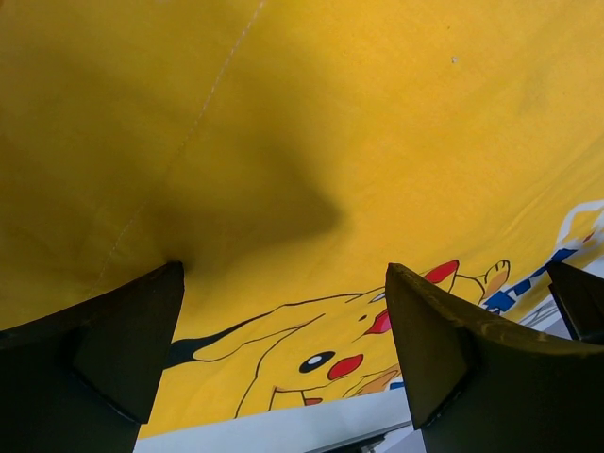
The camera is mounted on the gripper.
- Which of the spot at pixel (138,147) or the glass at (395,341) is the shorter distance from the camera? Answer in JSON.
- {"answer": null}
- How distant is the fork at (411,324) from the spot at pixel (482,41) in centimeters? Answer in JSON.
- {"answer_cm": null}
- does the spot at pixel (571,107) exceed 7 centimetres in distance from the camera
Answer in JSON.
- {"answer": true}
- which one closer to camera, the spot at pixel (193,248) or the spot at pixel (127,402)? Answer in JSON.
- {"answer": "spot at pixel (127,402)"}
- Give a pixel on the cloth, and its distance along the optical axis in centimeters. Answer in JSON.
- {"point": [312, 141], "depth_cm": 12.8}
